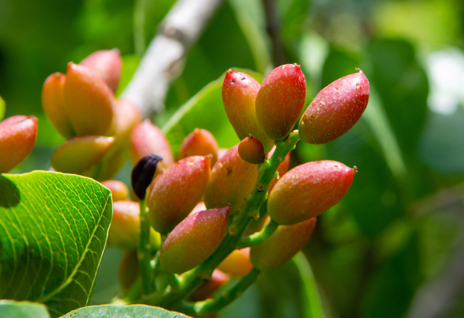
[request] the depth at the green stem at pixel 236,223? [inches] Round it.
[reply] 7 in.
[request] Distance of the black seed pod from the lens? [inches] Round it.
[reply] 7 in.
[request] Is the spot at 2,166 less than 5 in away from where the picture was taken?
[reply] Nope.
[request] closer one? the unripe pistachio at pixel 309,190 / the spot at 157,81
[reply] The unripe pistachio at pixel 309,190.
